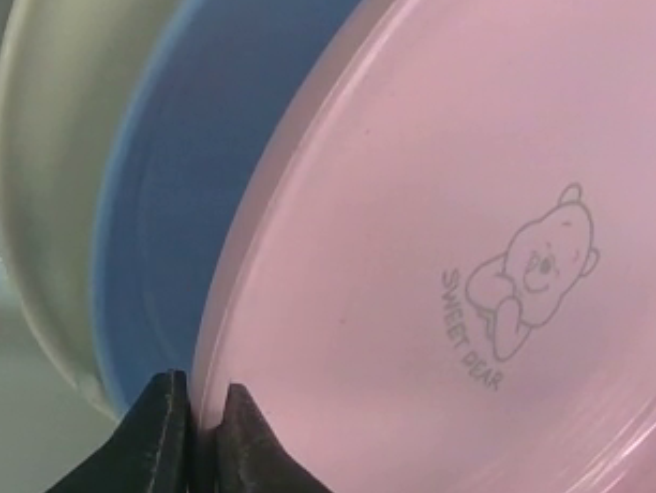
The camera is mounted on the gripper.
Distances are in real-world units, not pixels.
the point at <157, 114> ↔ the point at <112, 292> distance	0.038 m
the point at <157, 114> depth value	0.164 m
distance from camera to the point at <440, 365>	0.188 m
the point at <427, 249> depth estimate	0.171 m
